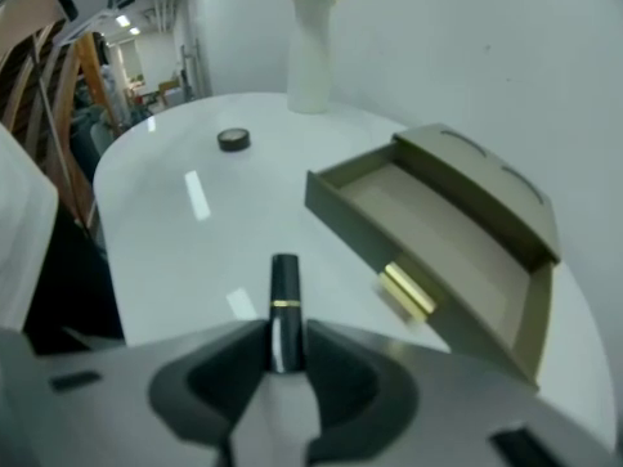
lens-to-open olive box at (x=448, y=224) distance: 0.169 meters.
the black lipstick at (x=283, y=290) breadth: 0.019 meters.
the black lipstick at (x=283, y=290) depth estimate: 0.120 meters.
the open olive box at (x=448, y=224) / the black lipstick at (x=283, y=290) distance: 0.187 meters.
